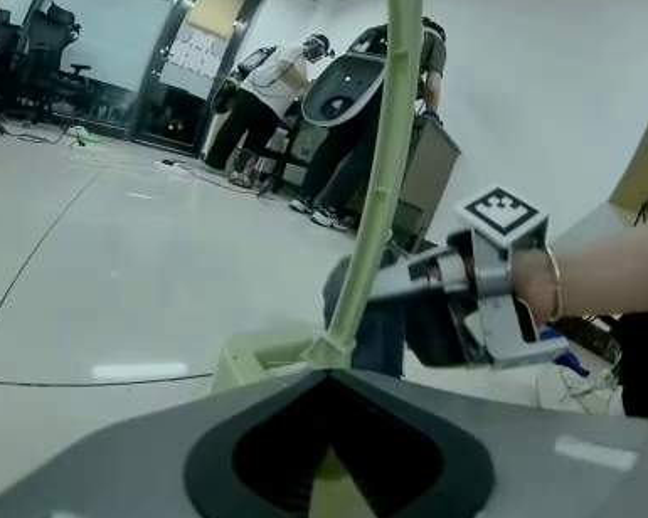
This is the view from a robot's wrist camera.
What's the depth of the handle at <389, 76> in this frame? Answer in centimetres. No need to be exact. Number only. 10
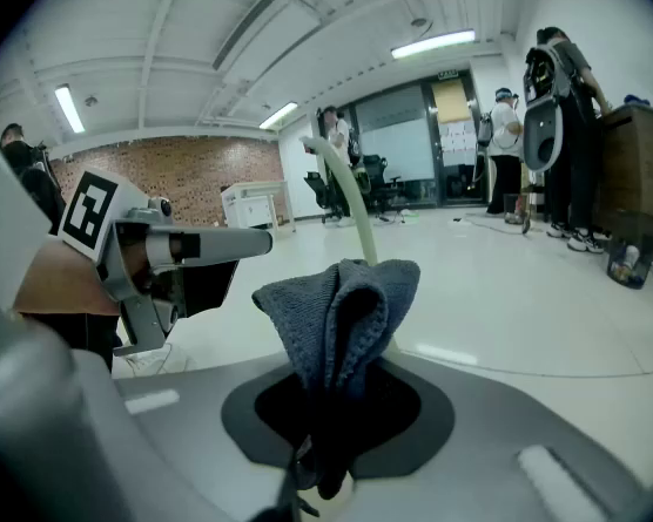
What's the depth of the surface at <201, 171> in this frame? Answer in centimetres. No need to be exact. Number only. 317
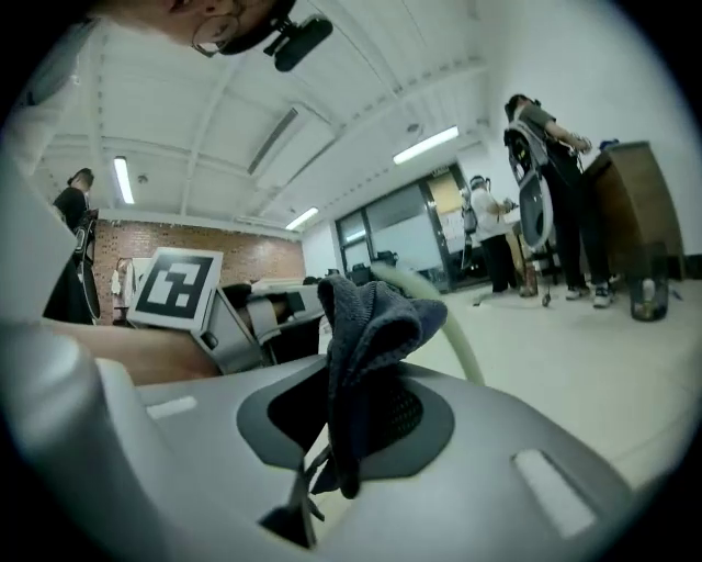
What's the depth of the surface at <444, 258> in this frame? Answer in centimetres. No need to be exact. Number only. 308
